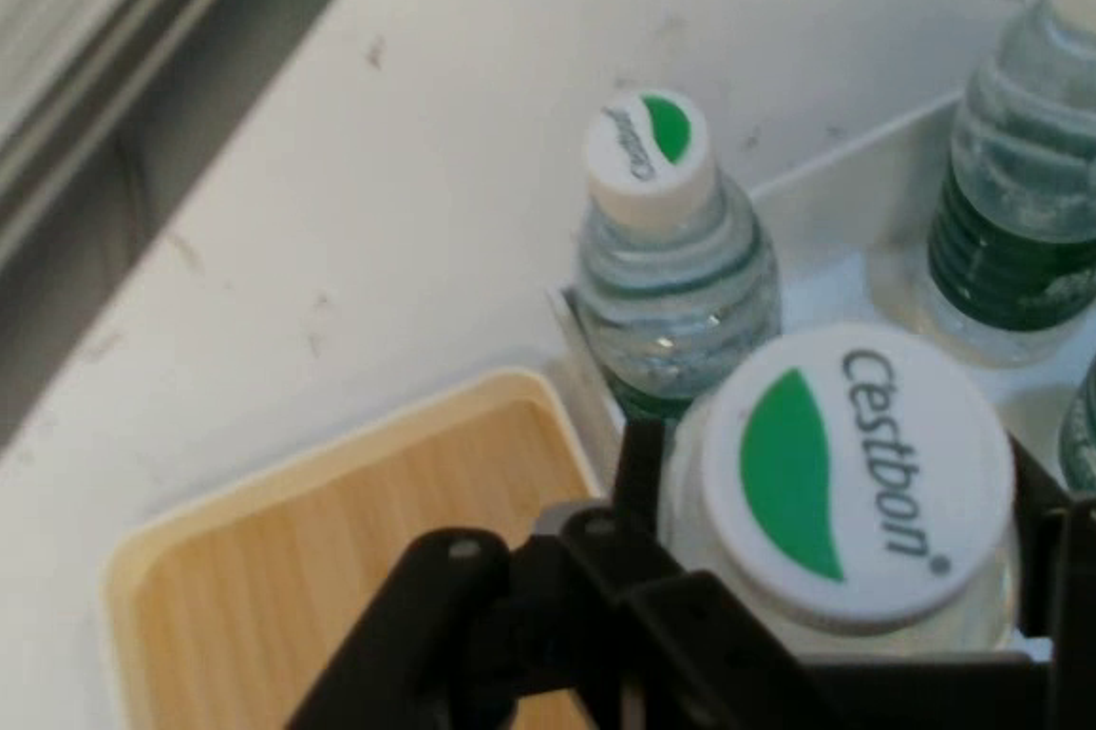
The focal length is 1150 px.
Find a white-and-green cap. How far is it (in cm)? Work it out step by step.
Pixel: (823, 474)
Edges: (744, 363), (966, 584)
Size in the image = sqrt((966 - 744)^2 + (584 - 363)^2) = 313 px
Actual size ≈ 4.0 cm
Depth = focal length * actual size / size in the image = 1150 * 4.0 / 313 = 14.7 cm
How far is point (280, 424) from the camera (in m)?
0.471
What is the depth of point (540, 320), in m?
0.473
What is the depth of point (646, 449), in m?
0.167
